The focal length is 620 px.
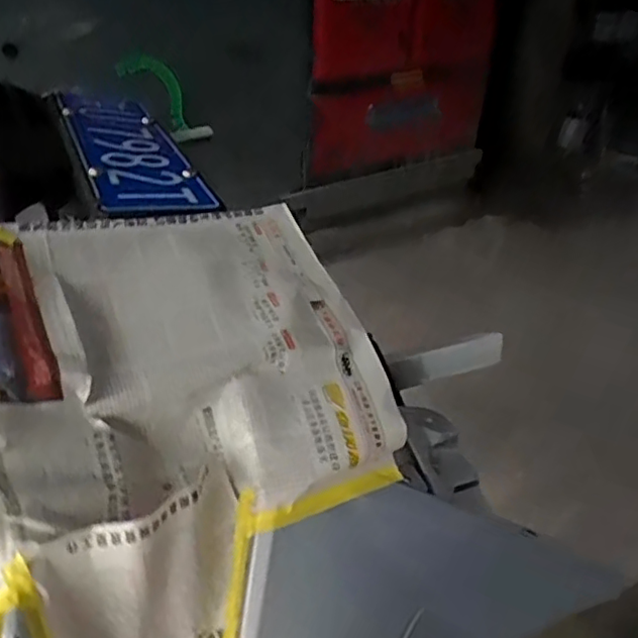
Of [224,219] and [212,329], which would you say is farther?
[224,219]

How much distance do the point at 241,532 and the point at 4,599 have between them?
0.574 feet

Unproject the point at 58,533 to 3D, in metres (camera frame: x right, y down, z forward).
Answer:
(-0.179, 0.147, 0.427)

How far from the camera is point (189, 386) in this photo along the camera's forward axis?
535 millimetres

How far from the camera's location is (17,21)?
6.119ft

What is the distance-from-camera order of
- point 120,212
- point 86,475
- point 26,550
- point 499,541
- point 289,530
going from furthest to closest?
1. point 120,212
2. point 499,541
3. point 289,530
4. point 86,475
5. point 26,550

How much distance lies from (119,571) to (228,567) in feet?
0.32

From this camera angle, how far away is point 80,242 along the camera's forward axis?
0.64m

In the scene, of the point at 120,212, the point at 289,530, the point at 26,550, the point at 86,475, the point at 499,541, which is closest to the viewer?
the point at 26,550

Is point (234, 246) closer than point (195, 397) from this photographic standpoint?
No

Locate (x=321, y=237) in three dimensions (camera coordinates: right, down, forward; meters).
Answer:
(0.011, -0.367, 2.815)

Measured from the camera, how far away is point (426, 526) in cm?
55.7

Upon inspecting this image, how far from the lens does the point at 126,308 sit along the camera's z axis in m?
0.59

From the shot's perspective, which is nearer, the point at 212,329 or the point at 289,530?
the point at 289,530

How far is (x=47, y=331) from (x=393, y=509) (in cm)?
34.0

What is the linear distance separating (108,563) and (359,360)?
277 mm

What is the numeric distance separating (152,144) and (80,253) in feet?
0.89

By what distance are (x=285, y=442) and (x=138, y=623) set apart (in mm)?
171

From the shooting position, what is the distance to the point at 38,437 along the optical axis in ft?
1.50

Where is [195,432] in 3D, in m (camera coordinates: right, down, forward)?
(-0.106, 0.098, 0.536)

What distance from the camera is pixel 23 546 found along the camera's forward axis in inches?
16.07

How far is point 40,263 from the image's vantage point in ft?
1.97

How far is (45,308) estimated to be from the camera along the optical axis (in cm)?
56.0
